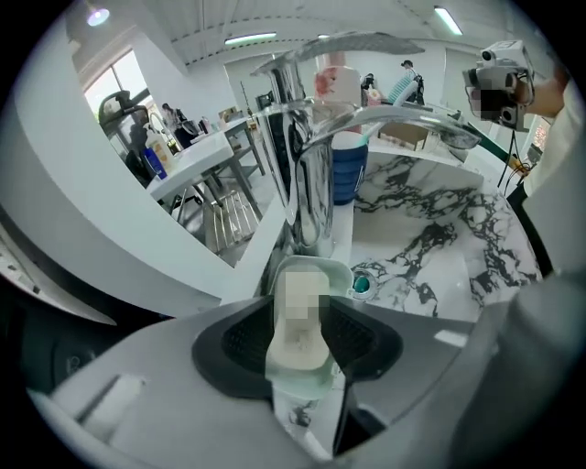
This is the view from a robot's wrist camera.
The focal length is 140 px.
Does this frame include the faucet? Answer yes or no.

yes

